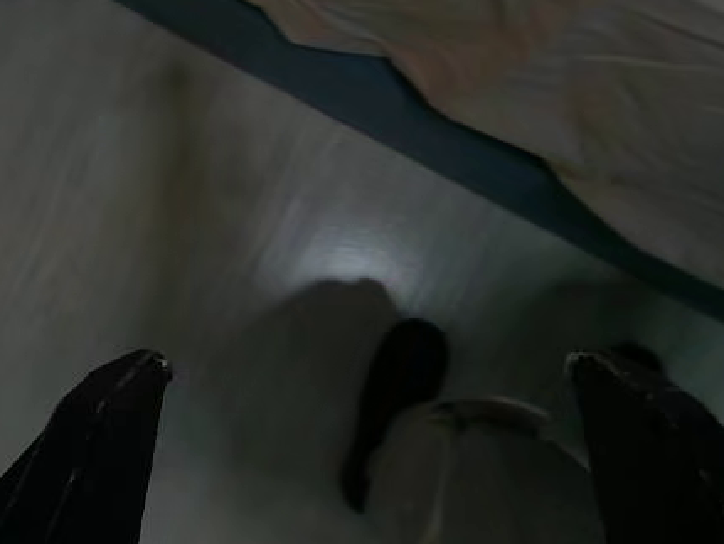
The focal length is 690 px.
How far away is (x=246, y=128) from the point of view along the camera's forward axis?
613 mm

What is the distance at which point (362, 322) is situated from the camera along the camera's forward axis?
632mm

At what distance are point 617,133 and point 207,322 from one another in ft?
1.375

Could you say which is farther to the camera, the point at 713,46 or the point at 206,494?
the point at 206,494

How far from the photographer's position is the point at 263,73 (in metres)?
0.581

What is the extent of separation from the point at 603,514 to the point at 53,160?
597 millimetres

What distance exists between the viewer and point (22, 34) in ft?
1.927

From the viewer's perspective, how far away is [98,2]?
1.949 feet

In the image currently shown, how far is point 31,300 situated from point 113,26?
254 mm

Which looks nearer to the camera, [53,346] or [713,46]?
[713,46]

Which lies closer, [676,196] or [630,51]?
[630,51]

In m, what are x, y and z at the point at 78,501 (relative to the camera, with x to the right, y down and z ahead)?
(-0.031, 0.025, 0.072)

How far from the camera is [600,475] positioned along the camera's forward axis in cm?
10.3

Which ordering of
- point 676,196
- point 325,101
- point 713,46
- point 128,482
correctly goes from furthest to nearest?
point 325,101
point 676,196
point 713,46
point 128,482

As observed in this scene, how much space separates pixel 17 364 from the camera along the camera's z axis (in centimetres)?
59.1

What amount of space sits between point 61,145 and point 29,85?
59 millimetres

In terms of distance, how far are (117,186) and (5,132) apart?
0.106m

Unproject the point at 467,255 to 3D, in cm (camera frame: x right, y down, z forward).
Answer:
(9.5, -1.5, 64.0)

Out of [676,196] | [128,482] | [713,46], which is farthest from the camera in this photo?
[676,196]

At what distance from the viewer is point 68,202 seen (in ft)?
1.957

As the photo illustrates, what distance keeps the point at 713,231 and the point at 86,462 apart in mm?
327

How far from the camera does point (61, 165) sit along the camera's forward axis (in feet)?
1.950

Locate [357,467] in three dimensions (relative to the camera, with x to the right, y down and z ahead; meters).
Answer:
(-0.005, 0.175, 0.607)
